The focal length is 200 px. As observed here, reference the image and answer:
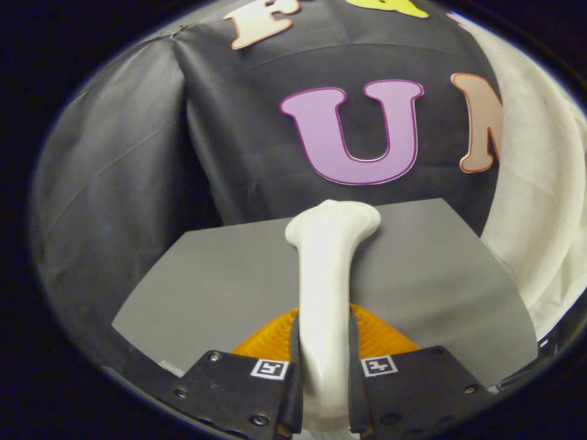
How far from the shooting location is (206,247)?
0.325 m

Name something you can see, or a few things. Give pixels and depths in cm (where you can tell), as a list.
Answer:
- grey table (225, 287): 22.3 cm
- black cloth wall (114, 184)
- white garment steamer (328, 269)

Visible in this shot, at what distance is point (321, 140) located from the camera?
17.93 inches

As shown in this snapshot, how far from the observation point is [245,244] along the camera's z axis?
11.90 inches

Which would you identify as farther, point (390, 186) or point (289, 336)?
point (390, 186)

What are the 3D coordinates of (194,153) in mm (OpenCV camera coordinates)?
(-263, -194, 446)

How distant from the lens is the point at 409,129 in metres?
0.366

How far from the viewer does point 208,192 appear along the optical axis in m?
0.511

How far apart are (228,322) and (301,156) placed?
45.3cm

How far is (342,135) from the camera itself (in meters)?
0.434

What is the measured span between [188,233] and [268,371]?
40.3cm

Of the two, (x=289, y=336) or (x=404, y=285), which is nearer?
(x=289, y=336)

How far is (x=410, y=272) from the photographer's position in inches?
6.44

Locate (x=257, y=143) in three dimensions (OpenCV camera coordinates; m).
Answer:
(-0.101, -0.227, 0.485)

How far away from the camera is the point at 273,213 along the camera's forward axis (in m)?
0.609

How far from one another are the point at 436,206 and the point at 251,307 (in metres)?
0.305

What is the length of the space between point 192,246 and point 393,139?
50.6 centimetres

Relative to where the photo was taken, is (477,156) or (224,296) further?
(477,156)
